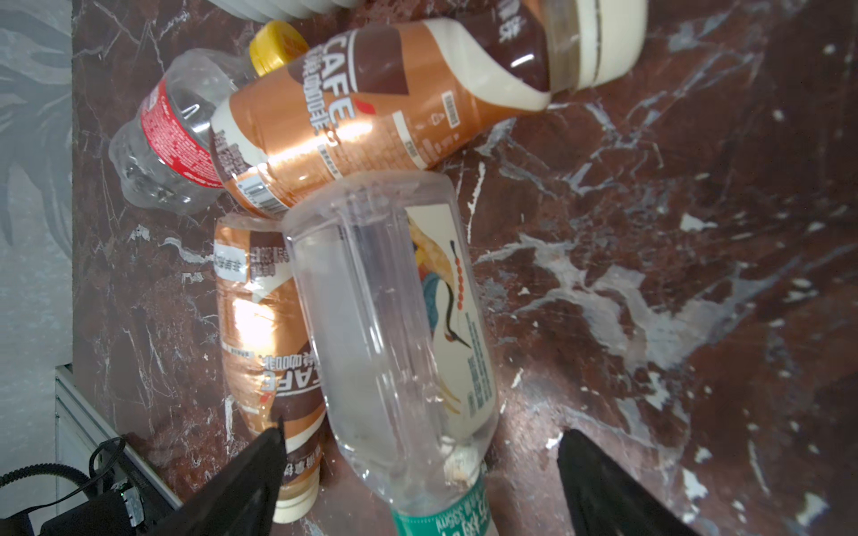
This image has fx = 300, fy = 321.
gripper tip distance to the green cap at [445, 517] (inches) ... 1.4
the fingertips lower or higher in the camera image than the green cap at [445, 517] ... higher
